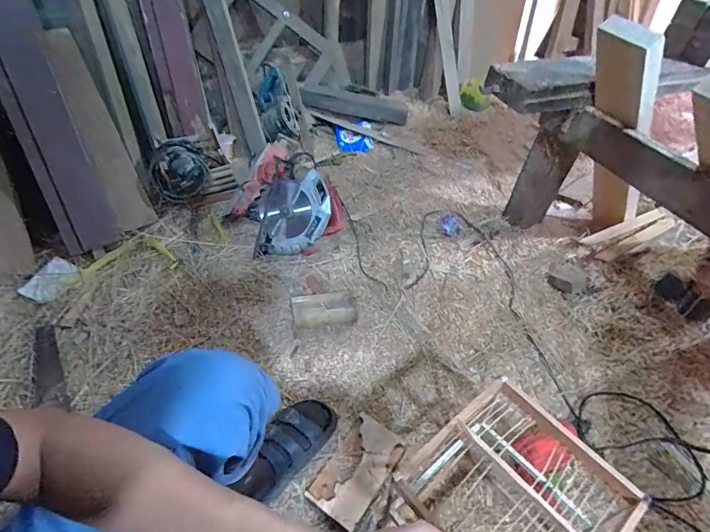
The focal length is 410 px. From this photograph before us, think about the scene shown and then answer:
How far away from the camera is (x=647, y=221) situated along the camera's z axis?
1160mm

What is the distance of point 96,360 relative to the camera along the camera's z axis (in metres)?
0.966

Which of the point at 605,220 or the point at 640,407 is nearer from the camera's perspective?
the point at 640,407

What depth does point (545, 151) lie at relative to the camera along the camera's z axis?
1.120 m

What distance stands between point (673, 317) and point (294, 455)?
92.7cm

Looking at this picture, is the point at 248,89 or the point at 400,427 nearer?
the point at 400,427

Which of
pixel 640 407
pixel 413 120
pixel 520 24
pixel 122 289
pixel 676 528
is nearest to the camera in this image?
pixel 676 528

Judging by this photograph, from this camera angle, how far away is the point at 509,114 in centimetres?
193.5

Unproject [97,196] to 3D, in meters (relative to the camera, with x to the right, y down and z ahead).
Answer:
(-0.764, -0.206, 1.231)

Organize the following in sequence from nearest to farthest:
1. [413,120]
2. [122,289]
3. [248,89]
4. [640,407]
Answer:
[640,407]
[122,289]
[248,89]
[413,120]

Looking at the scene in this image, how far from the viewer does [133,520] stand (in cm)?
30.6

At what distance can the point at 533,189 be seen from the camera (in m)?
1.207

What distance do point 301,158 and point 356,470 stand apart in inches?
40.52

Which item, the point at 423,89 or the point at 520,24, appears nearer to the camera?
the point at 423,89

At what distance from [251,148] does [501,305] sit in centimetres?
106.4

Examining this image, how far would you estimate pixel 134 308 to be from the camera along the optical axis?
105.4 cm

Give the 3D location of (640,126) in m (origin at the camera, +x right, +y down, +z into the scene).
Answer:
(0.590, -0.289, 0.858)

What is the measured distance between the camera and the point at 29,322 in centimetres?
101.7

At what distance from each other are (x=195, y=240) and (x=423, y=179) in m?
0.814

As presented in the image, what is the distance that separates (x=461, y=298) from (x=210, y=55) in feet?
4.229

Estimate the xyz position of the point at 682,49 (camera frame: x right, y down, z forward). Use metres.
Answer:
(0.835, -0.551, 1.055)

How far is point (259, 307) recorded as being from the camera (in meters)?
1.089

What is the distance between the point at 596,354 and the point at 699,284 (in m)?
0.284
